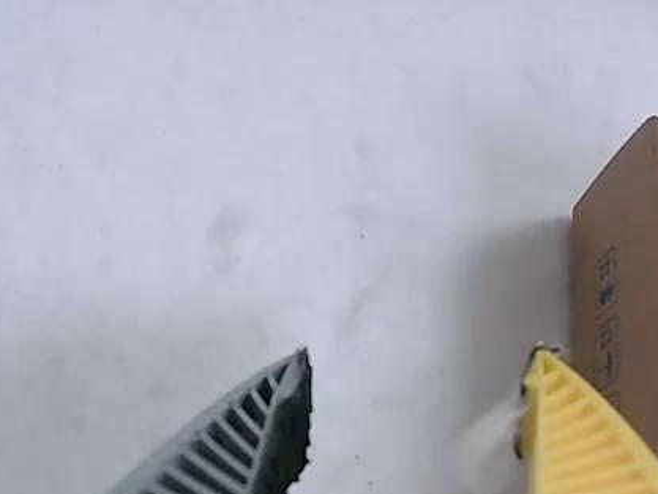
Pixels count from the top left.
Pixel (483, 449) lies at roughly 0.200 meters from the camera.
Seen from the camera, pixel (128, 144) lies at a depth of 0.236 meters.
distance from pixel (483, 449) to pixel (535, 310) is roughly 0.050 meters
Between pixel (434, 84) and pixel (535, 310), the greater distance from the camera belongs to pixel (434, 84).
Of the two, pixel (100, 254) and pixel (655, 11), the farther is pixel (655, 11).
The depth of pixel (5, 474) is 0.183 meters.
